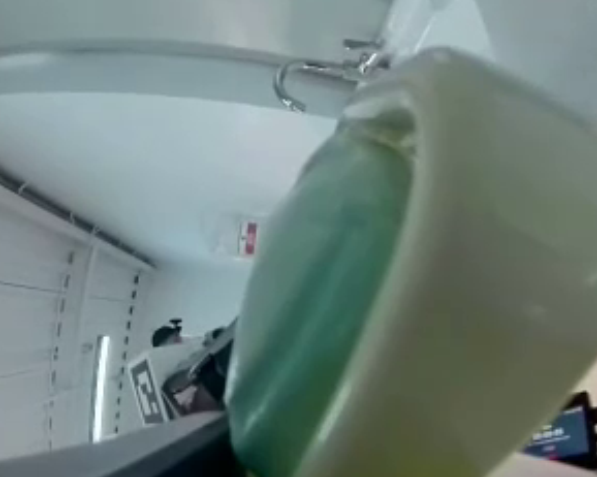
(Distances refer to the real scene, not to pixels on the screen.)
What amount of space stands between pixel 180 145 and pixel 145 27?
1.610 feet

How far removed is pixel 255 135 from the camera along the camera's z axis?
1101 millimetres

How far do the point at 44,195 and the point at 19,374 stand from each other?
1.551m

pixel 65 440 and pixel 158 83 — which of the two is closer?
pixel 158 83

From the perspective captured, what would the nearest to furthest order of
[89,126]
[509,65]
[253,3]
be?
[509,65], [253,3], [89,126]

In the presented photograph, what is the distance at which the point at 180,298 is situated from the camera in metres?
4.469

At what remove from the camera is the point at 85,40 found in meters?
0.824

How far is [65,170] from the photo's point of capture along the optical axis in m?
1.527

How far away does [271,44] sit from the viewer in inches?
33.73

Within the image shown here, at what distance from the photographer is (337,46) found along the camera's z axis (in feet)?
2.752

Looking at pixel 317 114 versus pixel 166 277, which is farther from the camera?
pixel 166 277

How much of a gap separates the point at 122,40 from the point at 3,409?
283.2 cm

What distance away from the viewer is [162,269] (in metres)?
4.512

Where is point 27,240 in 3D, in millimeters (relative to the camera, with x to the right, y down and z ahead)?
(-2202, -18, 2033)

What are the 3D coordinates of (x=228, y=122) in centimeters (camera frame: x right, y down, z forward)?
(-23.8, -40.3, 103.1)

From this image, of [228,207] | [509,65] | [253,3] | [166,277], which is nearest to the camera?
[509,65]

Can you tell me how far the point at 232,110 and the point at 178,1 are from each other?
36.5 centimetres

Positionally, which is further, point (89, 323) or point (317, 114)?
point (89, 323)

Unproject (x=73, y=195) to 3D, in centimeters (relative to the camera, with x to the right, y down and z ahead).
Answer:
(-164.0, -34.2, 195.9)

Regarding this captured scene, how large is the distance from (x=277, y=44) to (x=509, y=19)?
71.7 cm

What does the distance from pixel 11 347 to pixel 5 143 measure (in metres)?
1.721

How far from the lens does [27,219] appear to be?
2009 millimetres

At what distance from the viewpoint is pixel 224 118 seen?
101.5 cm
